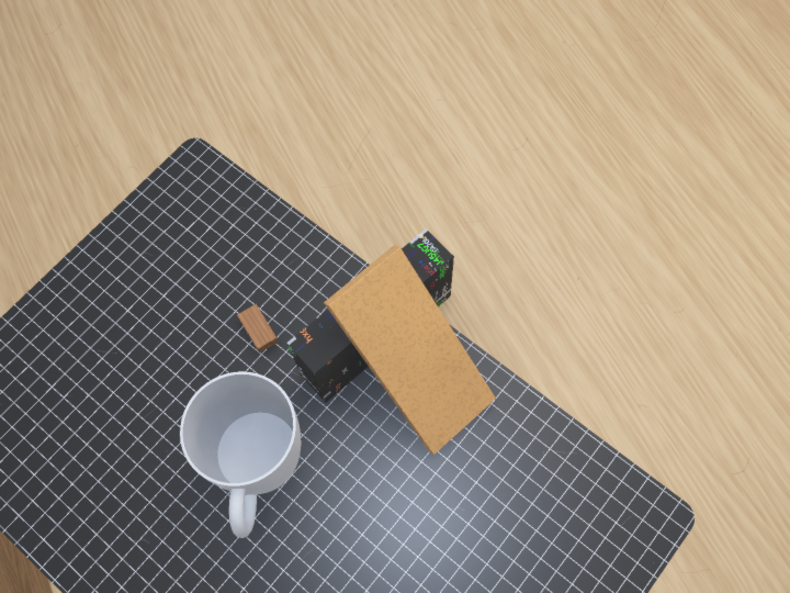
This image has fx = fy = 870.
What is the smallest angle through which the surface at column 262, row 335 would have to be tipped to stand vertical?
90 deg
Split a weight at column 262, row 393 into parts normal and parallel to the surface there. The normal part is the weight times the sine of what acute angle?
5 deg
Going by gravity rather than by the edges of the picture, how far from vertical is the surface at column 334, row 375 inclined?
0 deg
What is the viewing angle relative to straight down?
22 deg
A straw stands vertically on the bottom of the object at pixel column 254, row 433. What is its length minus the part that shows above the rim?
8.0 centimeters
